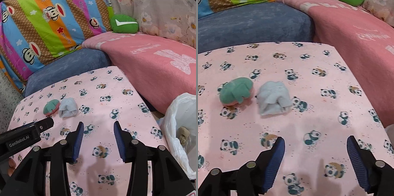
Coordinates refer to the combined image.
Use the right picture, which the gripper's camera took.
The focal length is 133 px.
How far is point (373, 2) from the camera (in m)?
0.80
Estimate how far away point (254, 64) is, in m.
0.30
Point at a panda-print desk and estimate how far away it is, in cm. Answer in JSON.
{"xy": [207, 127], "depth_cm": 18.5}
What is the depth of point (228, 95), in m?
0.20
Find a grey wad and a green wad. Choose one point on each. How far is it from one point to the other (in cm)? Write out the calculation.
Grey wad: at (273, 100), depth ≈ 20.7 cm
Green wad: at (236, 91), depth ≈ 20.4 cm
Offset in the image plane ≈ 7.5 cm
Depth offset = 20.7 - 20.4 = 0.3 cm
Straight-line distance = sqrt(offset in the image plane^2 + depth offset^2) = sqrt(7.5^2 + 0.3^2) = 7.5 cm
